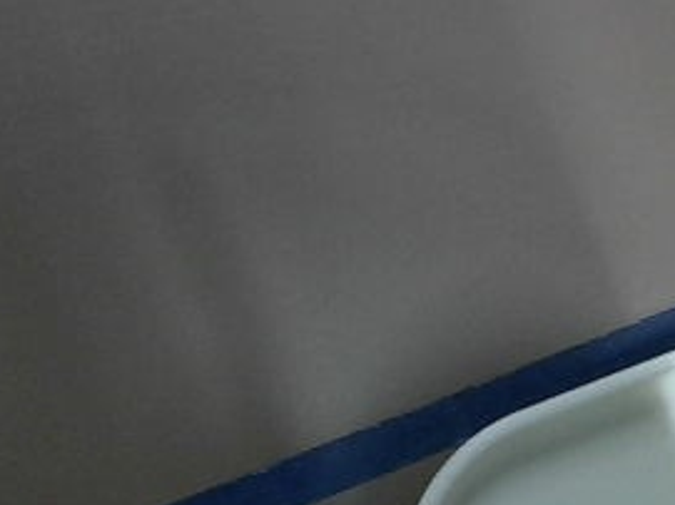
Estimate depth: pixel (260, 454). The camera is 0.228 metres from pixel (260, 454).
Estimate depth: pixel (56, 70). The camera is 0.228 metres from pixel (56, 70).
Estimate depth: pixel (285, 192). The camera is 0.232 metres from pixel (285, 192).
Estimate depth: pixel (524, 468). The camera is 0.231 metres from pixel (524, 468).
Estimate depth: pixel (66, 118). The camera is 0.228 metres from pixel (66, 118).
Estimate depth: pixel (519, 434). The camera is 0.228 metres from pixel (519, 434).
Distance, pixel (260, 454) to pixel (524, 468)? Around 0.053 metres.
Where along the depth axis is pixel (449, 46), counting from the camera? Approximately 0.237 metres.
